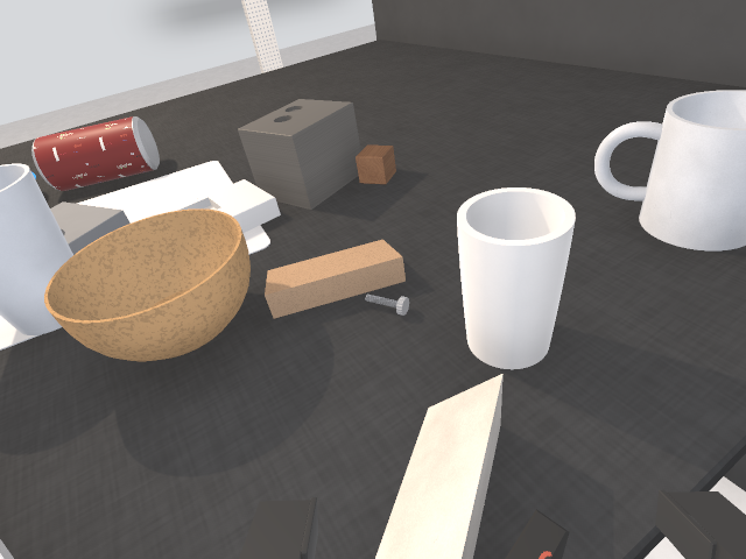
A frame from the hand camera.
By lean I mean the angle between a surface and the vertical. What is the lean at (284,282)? 71°.
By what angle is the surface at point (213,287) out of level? 89°.
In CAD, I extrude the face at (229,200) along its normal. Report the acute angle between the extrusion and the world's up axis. 0°.
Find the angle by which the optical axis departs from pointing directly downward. 53°.
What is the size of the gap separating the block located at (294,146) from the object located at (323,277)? 3 in.
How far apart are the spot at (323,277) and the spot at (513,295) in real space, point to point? 5 in.
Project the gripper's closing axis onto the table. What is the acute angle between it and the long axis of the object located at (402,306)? 29°.
